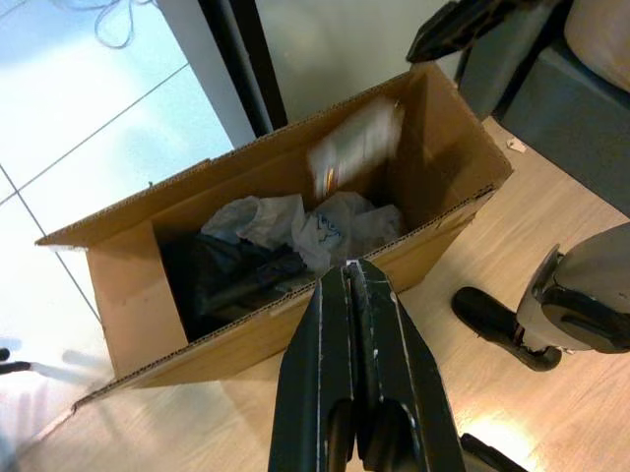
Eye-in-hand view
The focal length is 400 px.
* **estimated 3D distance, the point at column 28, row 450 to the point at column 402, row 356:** 874 mm
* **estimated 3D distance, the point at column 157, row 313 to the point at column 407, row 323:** 402 mm
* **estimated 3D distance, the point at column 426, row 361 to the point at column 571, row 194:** 862 mm
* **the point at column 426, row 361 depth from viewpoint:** 72 mm
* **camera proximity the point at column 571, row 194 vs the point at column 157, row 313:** the point at column 157, row 313
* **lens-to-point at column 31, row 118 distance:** 962 mm
